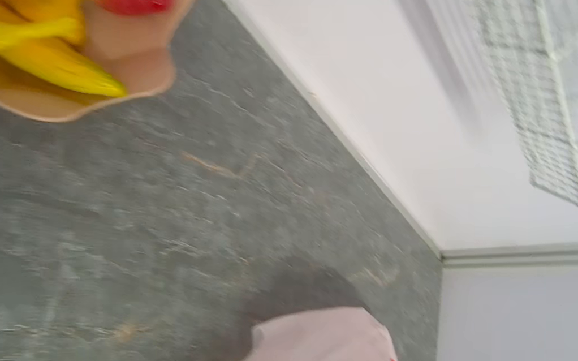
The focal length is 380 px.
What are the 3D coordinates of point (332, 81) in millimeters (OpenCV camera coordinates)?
(65, -135, 586)

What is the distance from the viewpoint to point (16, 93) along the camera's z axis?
0.245 metres

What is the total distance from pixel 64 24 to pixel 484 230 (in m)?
0.828

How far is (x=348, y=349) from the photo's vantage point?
396mm

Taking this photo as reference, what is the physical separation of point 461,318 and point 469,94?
0.510 meters

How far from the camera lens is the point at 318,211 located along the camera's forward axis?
0.557 meters

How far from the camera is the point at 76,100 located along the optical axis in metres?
0.270

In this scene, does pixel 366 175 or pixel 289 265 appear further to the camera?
pixel 366 175

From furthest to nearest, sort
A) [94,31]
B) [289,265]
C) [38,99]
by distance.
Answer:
[289,265]
[94,31]
[38,99]

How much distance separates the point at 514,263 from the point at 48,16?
91.8 cm

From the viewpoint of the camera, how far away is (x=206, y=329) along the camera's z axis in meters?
0.379

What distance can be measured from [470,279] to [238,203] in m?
0.678

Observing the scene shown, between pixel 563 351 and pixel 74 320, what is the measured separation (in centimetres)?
83.7

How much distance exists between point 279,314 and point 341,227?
18.5 centimetres

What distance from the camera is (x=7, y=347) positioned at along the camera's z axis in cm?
25.4

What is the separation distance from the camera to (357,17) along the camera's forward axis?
19.64 inches

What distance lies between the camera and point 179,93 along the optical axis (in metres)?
0.405

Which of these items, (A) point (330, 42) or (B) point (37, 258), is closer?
(B) point (37, 258)

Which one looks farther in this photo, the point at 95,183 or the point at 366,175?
the point at 366,175

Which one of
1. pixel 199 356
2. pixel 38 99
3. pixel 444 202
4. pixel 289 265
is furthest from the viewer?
pixel 444 202

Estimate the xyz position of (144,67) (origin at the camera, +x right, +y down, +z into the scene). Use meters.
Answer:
(-0.118, -0.085, 0.317)

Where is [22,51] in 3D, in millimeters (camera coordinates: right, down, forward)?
(-173, -77, 251)

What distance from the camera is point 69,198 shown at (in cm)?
30.4
